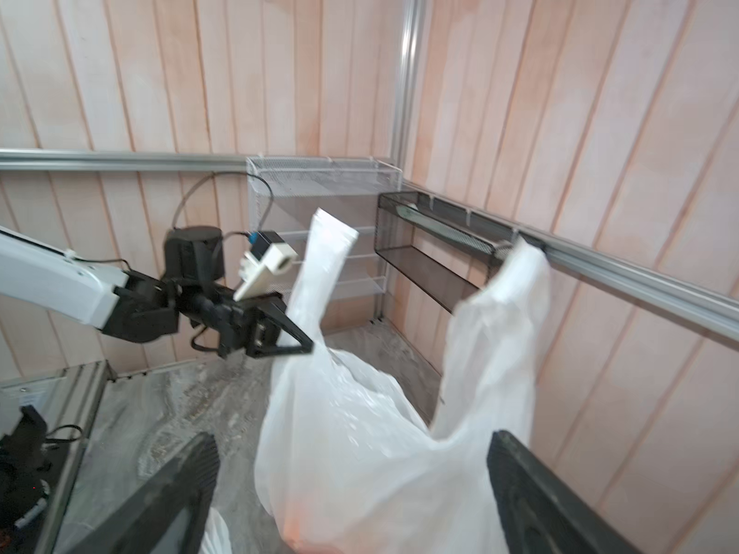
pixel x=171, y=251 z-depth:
37.6 cm
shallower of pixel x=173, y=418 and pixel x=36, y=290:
pixel x=36, y=290
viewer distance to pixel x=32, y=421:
39.2 cm
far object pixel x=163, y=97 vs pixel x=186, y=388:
pixel x=186, y=388
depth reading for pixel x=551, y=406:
56.7 cm
